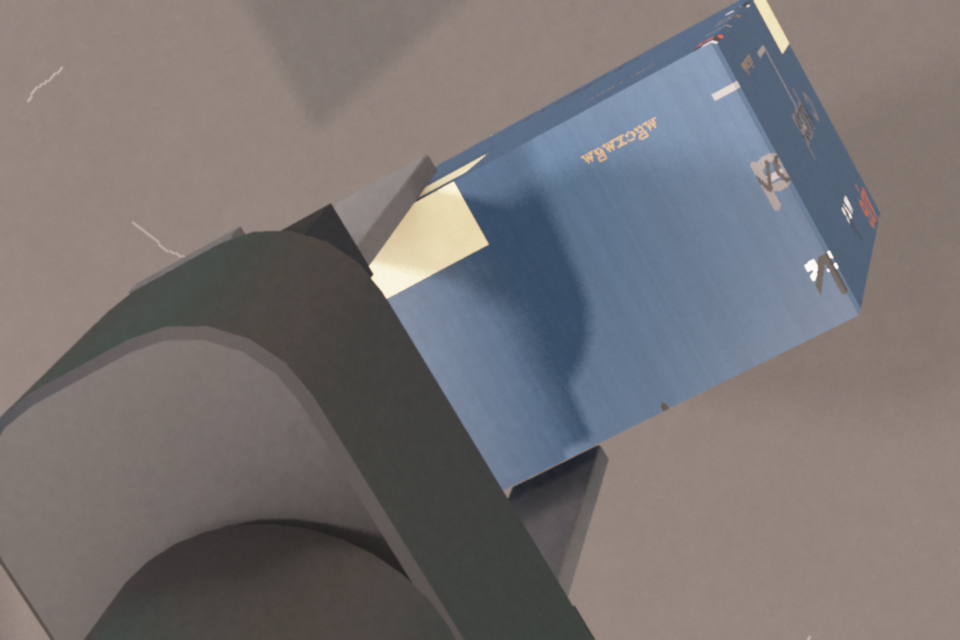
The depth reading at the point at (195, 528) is 33 cm.
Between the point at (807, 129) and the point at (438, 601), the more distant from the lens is the point at (807, 129).
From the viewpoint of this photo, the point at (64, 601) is 33 cm away.
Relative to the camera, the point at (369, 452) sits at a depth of 33 cm.
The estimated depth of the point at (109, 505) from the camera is 33 cm.
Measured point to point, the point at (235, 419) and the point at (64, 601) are 4 cm apart.
